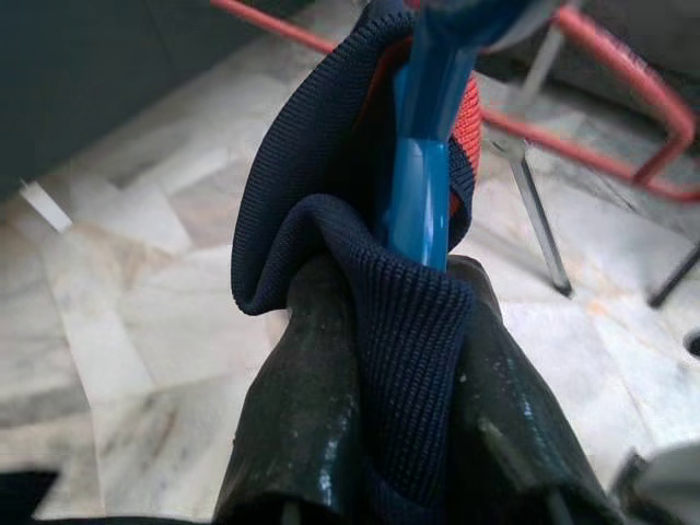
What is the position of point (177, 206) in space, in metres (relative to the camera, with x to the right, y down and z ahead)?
(-0.411, -0.143, 1.038)

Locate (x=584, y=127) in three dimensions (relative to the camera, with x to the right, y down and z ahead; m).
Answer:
(0.614, -0.363, 1.130)

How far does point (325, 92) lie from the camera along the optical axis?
80 mm

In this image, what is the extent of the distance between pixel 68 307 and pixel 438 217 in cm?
103.3

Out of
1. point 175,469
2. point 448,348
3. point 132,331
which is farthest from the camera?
point 132,331

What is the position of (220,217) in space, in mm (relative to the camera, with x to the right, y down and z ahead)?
(-302, -114, 1015)

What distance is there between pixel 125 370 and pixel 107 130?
18.80 inches

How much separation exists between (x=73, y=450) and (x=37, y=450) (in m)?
0.066

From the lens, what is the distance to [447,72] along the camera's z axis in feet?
0.218

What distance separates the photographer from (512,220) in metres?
0.978

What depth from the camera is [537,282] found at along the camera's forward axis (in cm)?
89.4

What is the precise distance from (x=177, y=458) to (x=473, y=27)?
82.9 centimetres

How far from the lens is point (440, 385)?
5.7cm

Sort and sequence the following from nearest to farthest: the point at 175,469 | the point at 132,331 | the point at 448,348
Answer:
the point at 448,348 < the point at 175,469 < the point at 132,331

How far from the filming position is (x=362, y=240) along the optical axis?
0.213 ft

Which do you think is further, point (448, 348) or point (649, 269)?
point (649, 269)

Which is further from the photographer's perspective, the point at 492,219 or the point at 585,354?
the point at 492,219

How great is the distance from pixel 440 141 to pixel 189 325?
88.7 centimetres

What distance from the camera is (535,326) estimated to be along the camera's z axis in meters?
0.844

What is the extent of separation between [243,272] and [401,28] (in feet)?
0.215

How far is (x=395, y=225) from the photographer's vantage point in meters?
0.069

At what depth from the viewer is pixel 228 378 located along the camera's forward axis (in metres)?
0.816

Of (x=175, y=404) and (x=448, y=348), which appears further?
(x=175, y=404)
